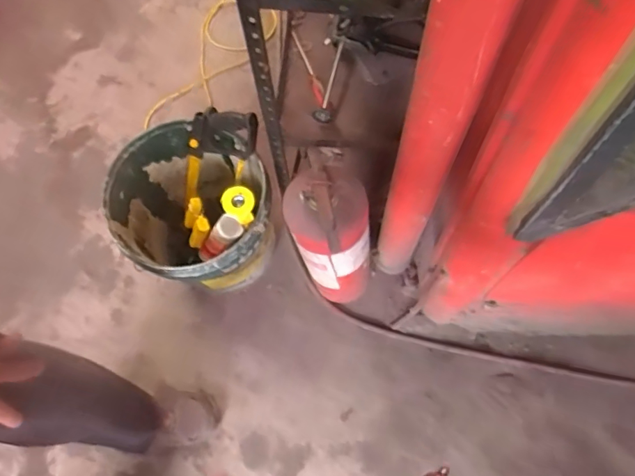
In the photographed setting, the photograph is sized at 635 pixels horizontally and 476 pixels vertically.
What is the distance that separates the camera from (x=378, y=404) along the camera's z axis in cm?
100.7

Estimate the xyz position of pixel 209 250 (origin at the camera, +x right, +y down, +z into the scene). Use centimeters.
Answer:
(-21.7, 2.6, 94.2)

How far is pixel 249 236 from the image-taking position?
2.737 feet

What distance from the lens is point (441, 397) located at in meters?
0.987

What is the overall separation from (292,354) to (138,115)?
0.773 meters

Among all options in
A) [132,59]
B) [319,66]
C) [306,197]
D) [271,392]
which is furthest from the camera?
[132,59]

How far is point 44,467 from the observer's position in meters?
0.986

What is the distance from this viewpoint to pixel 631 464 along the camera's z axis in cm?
92.4

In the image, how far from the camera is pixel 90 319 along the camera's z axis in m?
1.099

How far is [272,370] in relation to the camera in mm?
1056

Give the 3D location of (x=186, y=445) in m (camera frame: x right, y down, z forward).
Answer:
(-0.278, 0.442, 0.994)

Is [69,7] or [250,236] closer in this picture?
[250,236]

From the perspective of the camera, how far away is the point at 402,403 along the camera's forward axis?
99.8 centimetres

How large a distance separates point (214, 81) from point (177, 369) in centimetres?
77.2

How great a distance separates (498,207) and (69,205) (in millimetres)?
1070

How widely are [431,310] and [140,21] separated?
1186mm

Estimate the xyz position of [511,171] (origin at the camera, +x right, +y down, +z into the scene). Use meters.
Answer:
(0.206, -0.071, 0.494)

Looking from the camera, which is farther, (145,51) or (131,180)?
(145,51)

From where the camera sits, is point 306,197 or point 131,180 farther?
point 131,180

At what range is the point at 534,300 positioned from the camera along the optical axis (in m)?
0.860

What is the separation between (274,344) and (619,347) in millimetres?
752

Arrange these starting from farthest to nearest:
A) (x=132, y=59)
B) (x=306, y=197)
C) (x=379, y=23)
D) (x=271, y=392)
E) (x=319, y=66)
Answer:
1. (x=132, y=59)
2. (x=271, y=392)
3. (x=319, y=66)
4. (x=379, y=23)
5. (x=306, y=197)

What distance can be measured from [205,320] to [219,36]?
0.881 metres
